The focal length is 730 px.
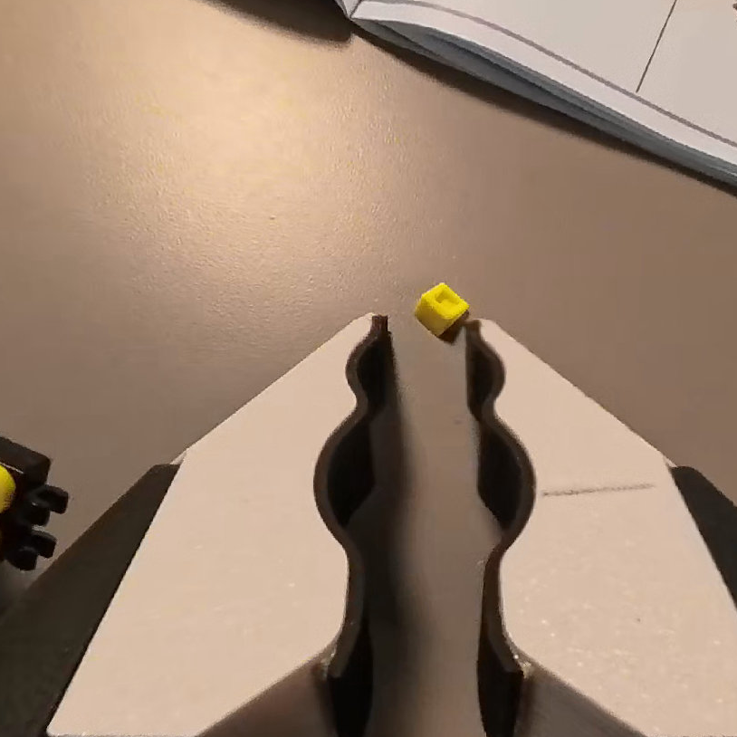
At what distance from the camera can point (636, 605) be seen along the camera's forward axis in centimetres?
7.3

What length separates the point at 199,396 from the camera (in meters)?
0.153

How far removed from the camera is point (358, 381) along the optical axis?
119 mm

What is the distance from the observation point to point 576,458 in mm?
94

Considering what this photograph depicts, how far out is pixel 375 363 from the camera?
12.7 cm

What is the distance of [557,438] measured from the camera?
9.8 centimetres

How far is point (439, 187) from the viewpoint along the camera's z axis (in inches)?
6.60

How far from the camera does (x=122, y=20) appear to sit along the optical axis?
18.3 centimetres
